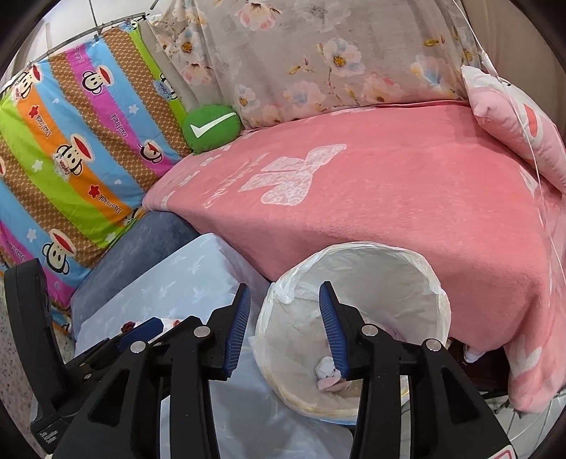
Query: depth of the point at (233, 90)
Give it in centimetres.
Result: 95.1 centimetres.
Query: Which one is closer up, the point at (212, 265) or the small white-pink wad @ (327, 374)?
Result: The small white-pink wad @ (327, 374).
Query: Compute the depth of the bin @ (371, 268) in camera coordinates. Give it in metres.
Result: 0.326 metres.
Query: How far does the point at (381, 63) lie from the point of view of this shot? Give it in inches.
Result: 21.1 inches.
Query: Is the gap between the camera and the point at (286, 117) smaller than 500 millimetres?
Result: Nope.
